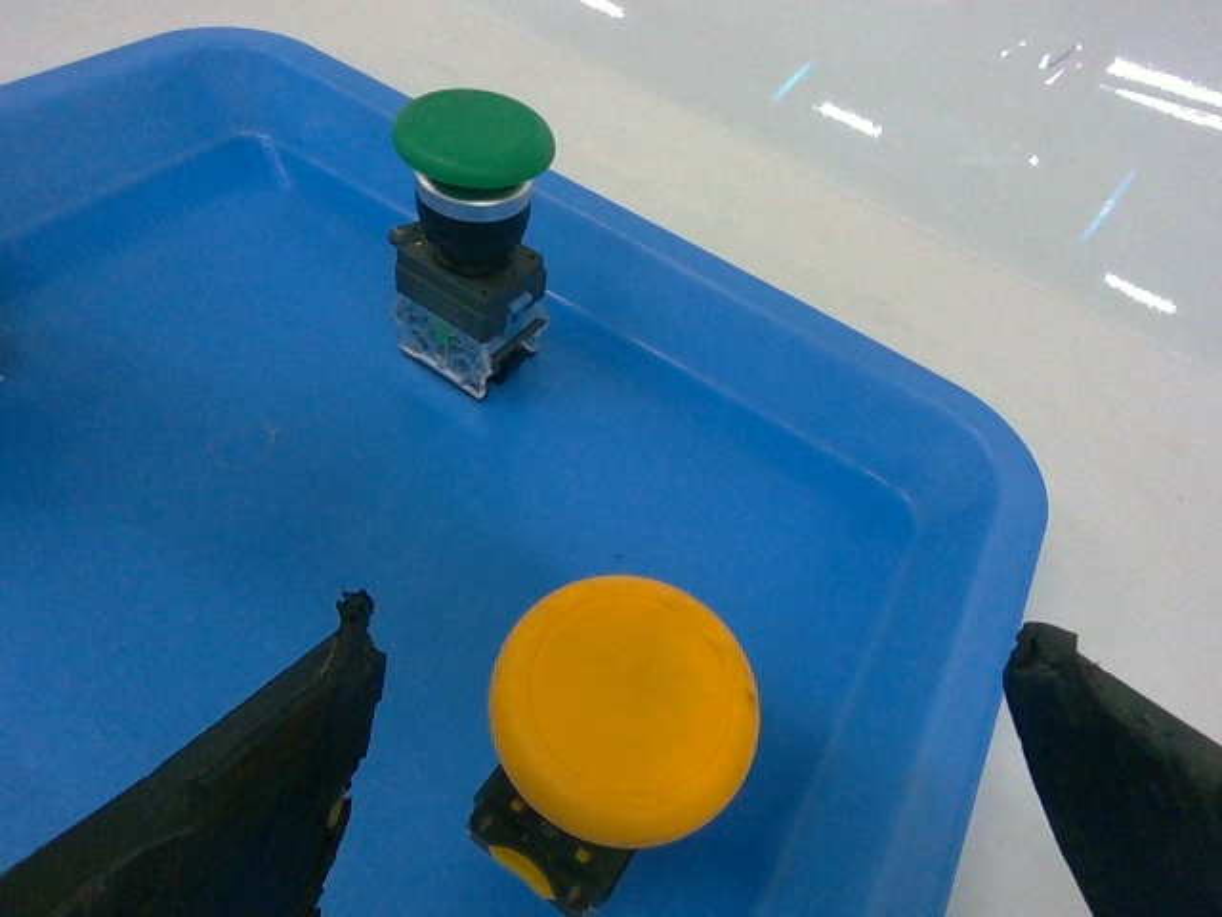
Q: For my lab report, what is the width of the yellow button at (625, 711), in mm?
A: 37 mm
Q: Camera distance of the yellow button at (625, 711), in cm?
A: 10.2 cm
